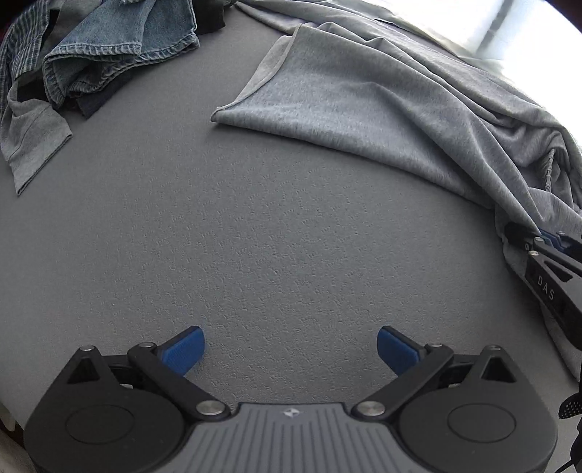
> Point (286, 350) is how far from the camera? In mm, please.
154mm
> Please report the distance between the lens and point (325, 218). In mm, please.
179mm
> Please give distance of point (441, 120) from point (286, 350). In mm, please.
224mm
> Of point (244, 371) and point (164, 205), which lies nearer to the camera?
point (244, 371)
> Depth of point (134, 167) from the viewer? In mm, please.
187mm
> Compute the depth of point (441, 120) in camera coordinates. In mm, please.
187mm
> What's the distance to point (409, 56) from the camera position? In mm, please.
217mm
